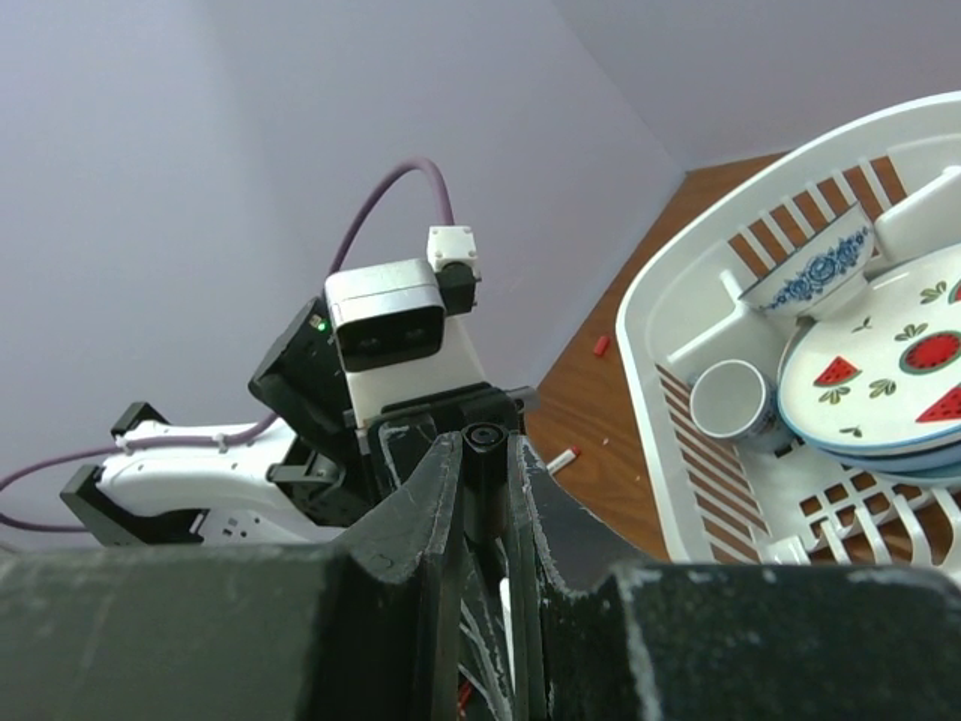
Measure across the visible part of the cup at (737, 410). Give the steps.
True size ≈ 6.7 cm
Opposite edges: (697, 427), (775, 395)
Apparent size = √((775 - 697)² + (427 - 395)²) = 84 px
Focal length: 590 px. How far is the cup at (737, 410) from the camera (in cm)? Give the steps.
Distance from the camera = focal length · true size / apparent size = 590 · 6.7 / 84 = 47.1 cm
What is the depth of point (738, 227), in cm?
55.8
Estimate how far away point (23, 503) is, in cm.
71.9
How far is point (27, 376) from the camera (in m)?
0.70
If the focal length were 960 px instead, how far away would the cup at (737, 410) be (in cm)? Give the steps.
Distance from the camera = focal length · true size / apparent size = 960 · 6.7 / 84 = 76.6 cm
